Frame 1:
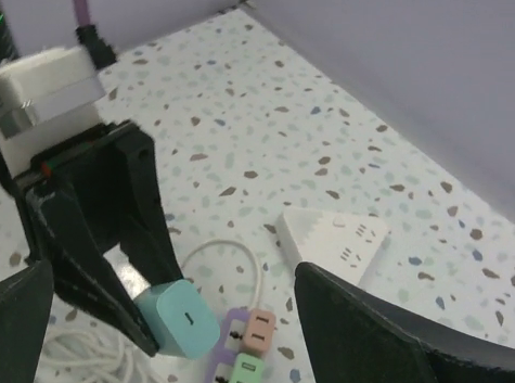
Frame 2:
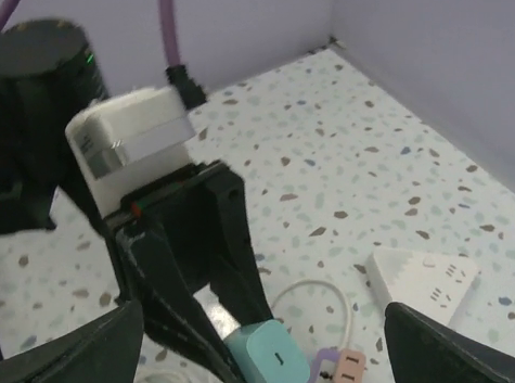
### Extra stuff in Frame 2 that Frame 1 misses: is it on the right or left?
left

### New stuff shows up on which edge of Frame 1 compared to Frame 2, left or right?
right

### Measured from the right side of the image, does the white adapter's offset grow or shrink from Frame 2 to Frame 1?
grow

